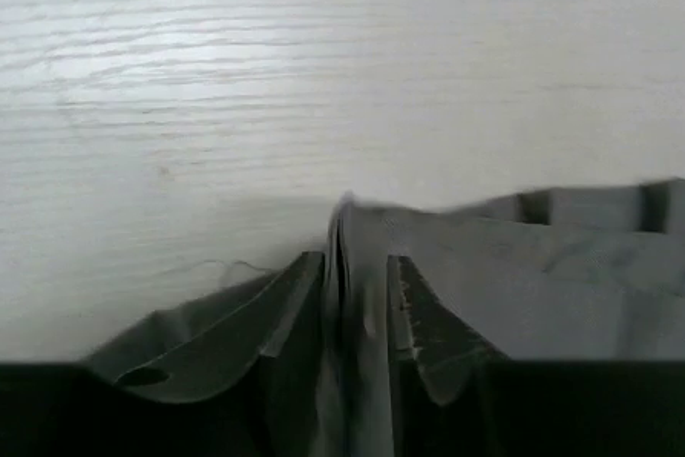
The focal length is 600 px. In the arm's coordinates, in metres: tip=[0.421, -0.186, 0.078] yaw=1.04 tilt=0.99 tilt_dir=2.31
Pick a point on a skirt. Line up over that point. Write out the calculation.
Skirt: at (633, 273)
Going straight down, the gripper lands at: (292, 257)
Error right in the image ≈ 0.134 m
Error up in the image ≈ -0.008 m
Image right, in the arm's axes = (cos(yaw), sin(yaw)) = (cos(1.04), sin(1.04)) = (0.506, 0.862)
Image up, in the arm's axes = (-sin(yaw), cos(yaw)) = (-0.862, 0.506)
Move = error right × image right + error up × image up = 0.134 × (0.506, 0.862) + (-0.008) × (-0.862, 0.506) = (0.075, 0.111) m
Target = tip + move = (0.421, -0.186) + (0.075, 0.111) = (0.496, -0.075) m
Distance to move = √(0.075² + 0.111²) = 0.134 m
Lined up before the move (within 0.02 m)? 0.134 ≥ 0.02, so no
